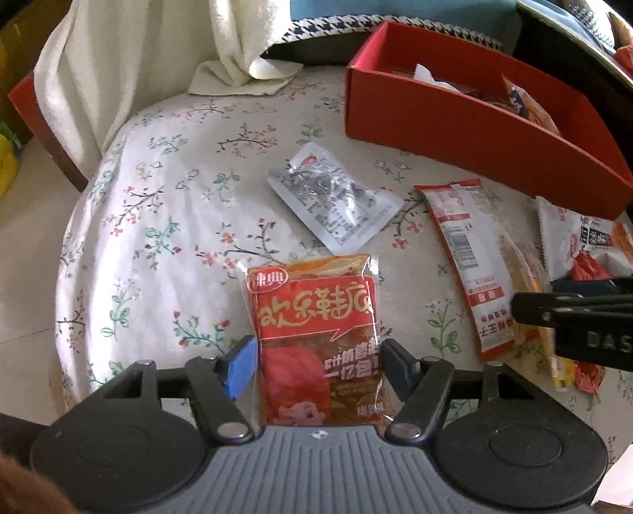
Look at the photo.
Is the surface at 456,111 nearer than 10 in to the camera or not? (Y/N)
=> Y
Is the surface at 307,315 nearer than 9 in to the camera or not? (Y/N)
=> Y
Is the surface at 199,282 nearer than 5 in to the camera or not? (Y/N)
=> N
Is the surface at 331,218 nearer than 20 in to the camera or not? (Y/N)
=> Y
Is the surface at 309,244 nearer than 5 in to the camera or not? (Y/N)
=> N
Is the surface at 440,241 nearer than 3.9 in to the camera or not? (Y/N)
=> N
